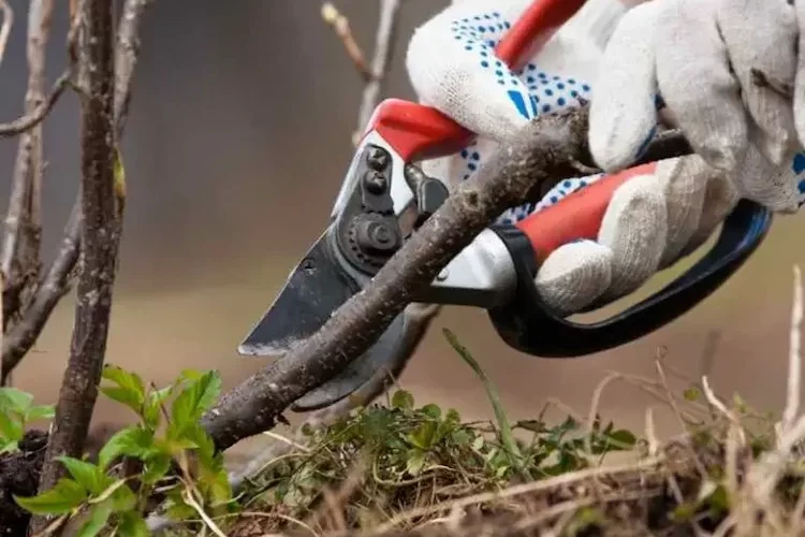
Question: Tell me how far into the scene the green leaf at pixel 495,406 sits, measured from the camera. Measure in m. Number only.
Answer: 0.519

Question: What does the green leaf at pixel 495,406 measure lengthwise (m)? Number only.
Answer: 0.062

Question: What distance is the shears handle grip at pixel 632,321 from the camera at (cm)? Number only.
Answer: 57.6

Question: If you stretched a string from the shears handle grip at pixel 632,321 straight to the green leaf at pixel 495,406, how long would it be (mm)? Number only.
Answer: 88

